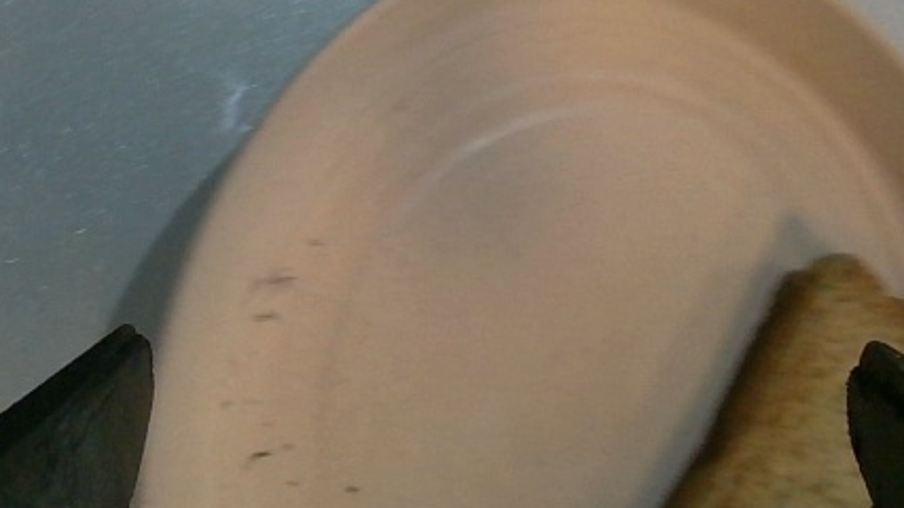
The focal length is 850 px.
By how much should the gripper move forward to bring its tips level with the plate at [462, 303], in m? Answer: 0.068
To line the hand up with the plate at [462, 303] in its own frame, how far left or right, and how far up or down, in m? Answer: right 0.001 / down 0.044
